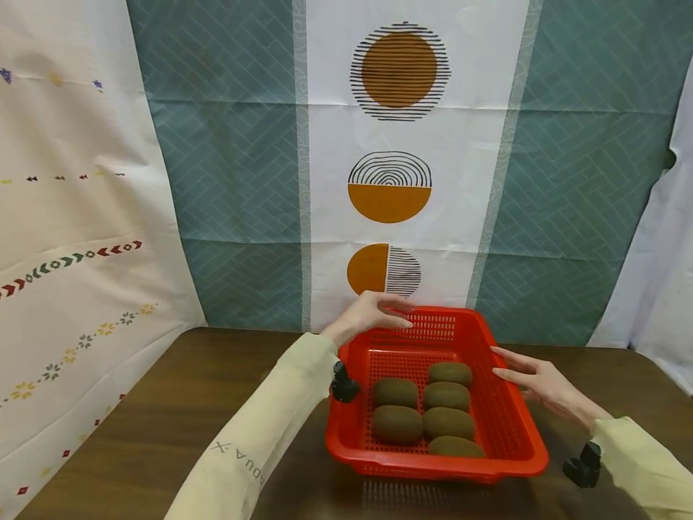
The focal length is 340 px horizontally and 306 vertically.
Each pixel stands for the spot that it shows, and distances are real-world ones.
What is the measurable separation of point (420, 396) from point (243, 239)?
458 mm

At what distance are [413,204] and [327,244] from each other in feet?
0.620

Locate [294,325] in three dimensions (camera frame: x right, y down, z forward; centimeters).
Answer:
(-11.8, 16.7, 78.2)

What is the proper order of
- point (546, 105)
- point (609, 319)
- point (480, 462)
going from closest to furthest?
point (480, 462), point (546, 105), point (609, 319)

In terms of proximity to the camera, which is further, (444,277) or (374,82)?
(444,277)

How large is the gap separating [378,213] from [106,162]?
465 mm

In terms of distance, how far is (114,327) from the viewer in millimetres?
636

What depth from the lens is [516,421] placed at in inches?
17.89

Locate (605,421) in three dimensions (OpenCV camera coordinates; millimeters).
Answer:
(301, 208, 390)

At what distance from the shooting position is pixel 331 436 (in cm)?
42.4

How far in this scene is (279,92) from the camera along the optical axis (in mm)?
541

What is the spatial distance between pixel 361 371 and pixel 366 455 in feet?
0.785

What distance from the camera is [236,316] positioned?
0.776 m

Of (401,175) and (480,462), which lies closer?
(480,462)

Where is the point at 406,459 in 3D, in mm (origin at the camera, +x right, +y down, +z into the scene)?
(69, 255, 389)

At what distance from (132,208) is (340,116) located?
40.0 cm

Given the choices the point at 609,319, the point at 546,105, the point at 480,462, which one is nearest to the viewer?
the point at 480,462

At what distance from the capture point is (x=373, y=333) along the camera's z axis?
701 mm

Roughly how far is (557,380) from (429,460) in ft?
0.729

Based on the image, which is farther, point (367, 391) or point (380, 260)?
point (380, 260)

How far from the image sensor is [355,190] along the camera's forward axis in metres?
0.639

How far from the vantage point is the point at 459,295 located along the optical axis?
704 millimetres

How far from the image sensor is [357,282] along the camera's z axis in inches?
27.96
